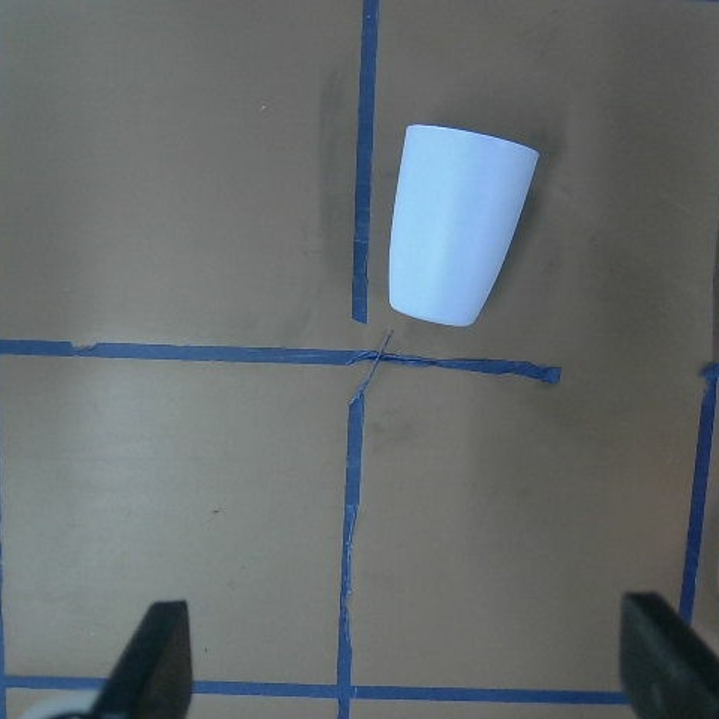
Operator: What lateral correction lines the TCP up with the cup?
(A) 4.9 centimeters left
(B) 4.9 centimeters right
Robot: (B) 4.9 centimeters right
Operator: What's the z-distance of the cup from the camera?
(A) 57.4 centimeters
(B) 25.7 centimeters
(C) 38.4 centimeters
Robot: (C) 38.4 centimeters
